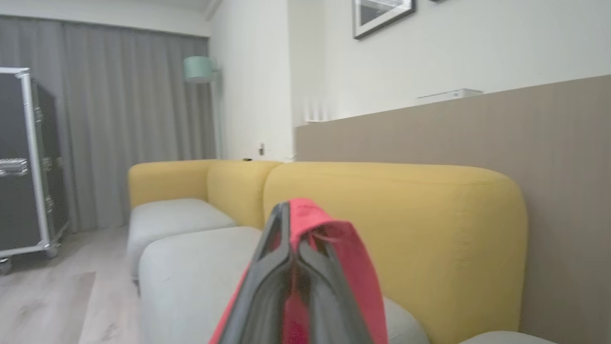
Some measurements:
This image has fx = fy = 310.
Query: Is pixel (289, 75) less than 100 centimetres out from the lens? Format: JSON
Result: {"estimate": false}
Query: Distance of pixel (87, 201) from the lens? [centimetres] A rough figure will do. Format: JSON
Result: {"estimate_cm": 286}
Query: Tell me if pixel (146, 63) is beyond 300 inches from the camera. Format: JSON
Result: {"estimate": false}
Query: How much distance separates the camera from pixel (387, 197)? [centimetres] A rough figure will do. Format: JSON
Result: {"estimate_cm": 88}
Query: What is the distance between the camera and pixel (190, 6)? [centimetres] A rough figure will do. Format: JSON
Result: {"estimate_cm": 328}
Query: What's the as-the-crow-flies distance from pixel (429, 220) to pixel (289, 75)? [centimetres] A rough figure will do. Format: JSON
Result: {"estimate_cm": 144}
